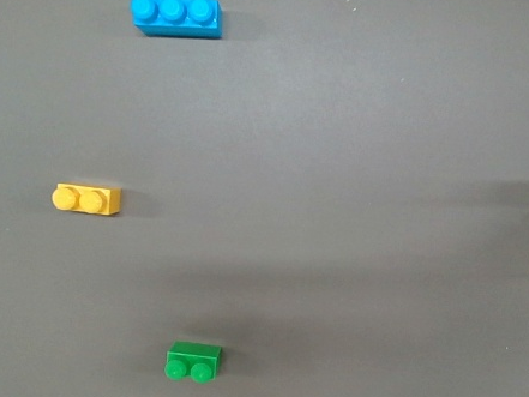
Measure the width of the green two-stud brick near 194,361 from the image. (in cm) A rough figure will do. 7 cm
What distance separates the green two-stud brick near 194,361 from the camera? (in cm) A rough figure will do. 59 cm
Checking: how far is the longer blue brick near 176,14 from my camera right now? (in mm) 512 mm
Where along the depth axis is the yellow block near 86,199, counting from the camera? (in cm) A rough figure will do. 54 cm
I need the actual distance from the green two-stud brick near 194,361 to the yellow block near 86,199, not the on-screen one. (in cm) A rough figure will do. 24 cm
